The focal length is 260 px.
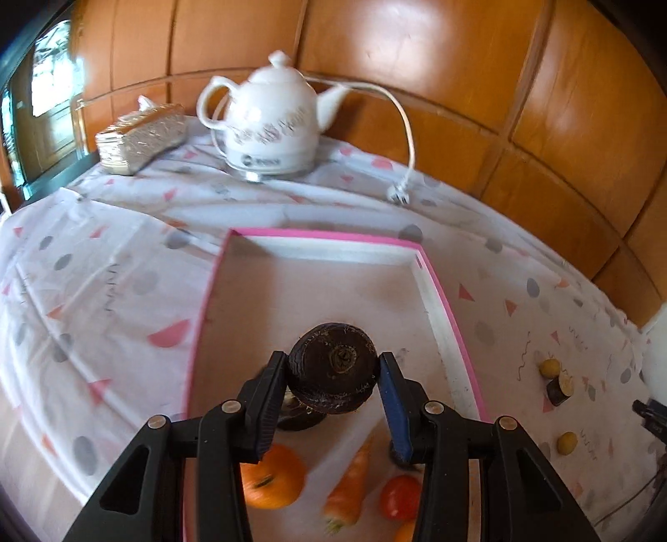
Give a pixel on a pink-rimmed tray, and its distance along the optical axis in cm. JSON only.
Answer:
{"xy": [437, 292], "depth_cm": 21.3}

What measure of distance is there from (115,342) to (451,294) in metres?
0.324

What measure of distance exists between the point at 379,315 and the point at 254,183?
0.256 metres

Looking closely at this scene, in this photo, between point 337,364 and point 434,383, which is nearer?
point 337,364

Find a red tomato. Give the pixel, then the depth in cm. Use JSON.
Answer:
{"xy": [400, 496], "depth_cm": 10.5}

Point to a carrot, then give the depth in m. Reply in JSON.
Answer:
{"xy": [350, 484], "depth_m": 0.114}

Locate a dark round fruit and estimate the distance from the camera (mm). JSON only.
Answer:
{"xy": [334, 367], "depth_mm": 104}

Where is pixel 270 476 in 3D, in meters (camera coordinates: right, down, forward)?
(-0.029, 0.088, 0.096)

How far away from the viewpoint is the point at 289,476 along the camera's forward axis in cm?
9.9

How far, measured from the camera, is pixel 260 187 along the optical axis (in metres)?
0.313

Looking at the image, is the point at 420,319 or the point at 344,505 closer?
the point at 344,505

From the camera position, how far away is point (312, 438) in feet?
0.463

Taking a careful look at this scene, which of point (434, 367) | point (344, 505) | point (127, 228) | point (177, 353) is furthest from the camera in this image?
point (127, 228)

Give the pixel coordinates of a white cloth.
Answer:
(104, 270)

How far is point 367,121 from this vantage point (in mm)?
372

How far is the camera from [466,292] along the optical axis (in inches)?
10.33

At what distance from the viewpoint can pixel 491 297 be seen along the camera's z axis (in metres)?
0.271

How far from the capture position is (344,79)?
328mm

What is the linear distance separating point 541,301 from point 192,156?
63.1cm

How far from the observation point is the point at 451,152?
1.174ft

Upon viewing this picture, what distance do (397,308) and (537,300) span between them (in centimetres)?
25.9

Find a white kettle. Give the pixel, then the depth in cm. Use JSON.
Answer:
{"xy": [271, 120], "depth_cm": 27.3}

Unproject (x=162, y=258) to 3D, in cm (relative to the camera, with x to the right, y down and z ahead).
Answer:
(-16.9, -3.2, 21.6)
